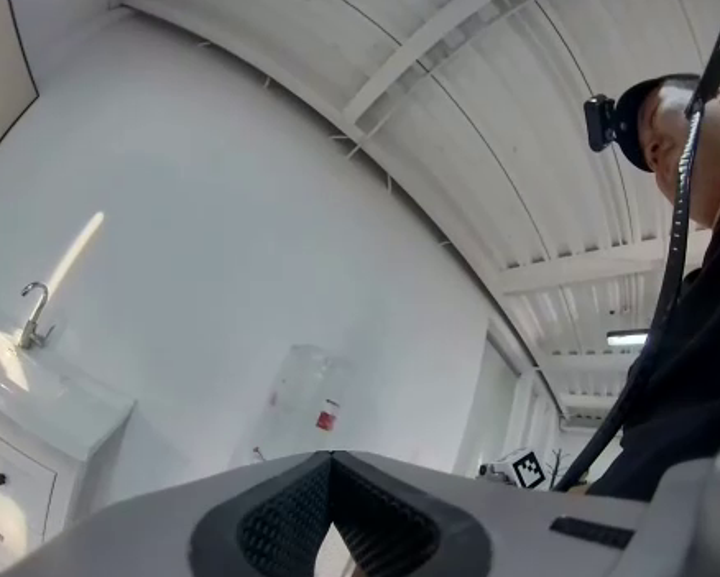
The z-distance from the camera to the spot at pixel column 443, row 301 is 203 centimeters.
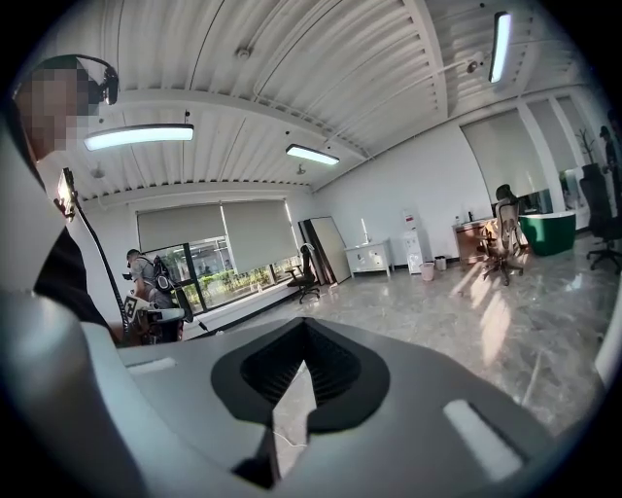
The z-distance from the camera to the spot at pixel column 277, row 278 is 368 centimeters.
